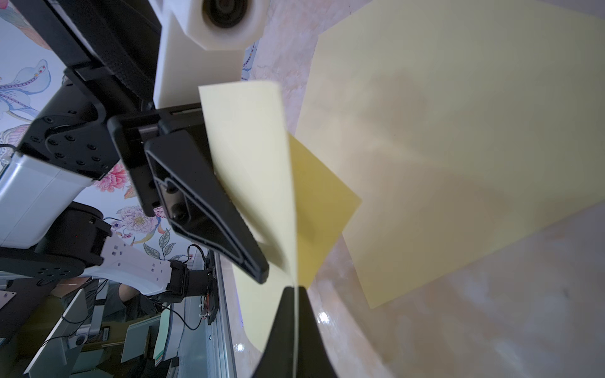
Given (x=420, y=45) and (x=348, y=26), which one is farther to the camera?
(x=348, y=26)

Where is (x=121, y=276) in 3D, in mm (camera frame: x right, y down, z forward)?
(-333, 168, 403)

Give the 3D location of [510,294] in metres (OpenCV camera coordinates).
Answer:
(0.111, 0.054, 0.109)

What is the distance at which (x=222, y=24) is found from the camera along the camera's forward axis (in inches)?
3.02

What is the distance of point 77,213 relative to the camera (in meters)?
0.335

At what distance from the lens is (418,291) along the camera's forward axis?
0.480 feet

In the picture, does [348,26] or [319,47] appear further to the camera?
[319,47]

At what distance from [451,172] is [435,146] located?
0.022 m

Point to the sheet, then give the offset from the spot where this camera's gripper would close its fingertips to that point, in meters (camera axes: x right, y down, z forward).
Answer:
(252,147), offset (-0.016, -0.063, -0.018)

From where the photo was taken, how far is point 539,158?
0.357 feet

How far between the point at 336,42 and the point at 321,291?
0.295 meters

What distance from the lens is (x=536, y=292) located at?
102mm

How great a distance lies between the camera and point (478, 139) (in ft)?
0.436

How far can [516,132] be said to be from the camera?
0.118 metres

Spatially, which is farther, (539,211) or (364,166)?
(364,166)

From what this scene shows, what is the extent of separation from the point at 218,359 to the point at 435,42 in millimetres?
621

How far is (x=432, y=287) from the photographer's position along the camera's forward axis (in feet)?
0.459

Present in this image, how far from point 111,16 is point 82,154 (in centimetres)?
11.9
